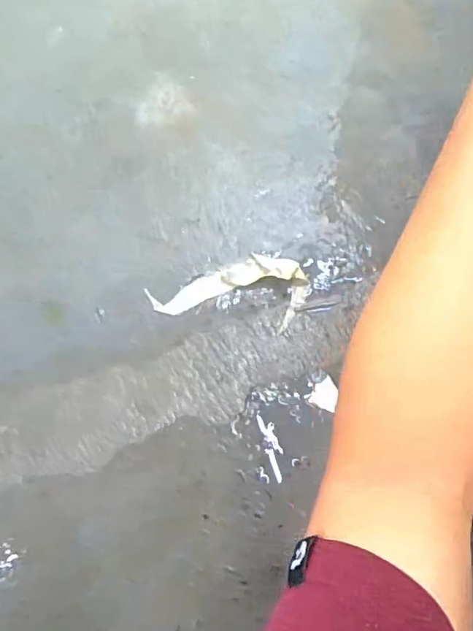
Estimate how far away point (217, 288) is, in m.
0.774
